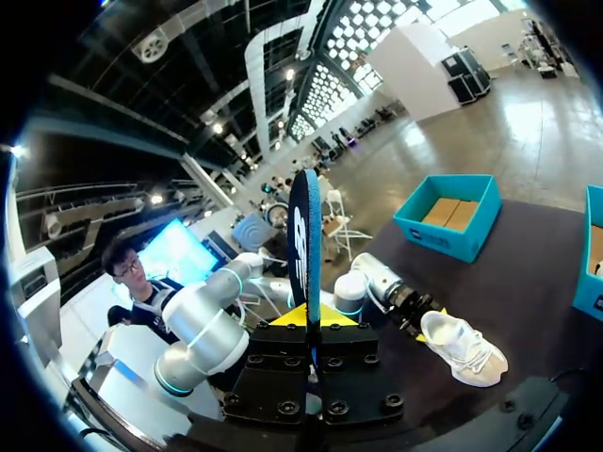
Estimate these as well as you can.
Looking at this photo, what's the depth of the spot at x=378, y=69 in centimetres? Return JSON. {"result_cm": 420}
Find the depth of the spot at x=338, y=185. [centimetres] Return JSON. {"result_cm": 567}
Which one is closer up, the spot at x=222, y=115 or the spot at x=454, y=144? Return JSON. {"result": "spot at x=454, y=144"}
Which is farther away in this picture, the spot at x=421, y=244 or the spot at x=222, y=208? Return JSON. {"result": "spot at x=222, y=208"}
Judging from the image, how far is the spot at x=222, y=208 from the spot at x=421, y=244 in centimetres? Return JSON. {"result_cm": 712}
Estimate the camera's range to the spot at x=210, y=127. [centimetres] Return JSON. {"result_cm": 542}
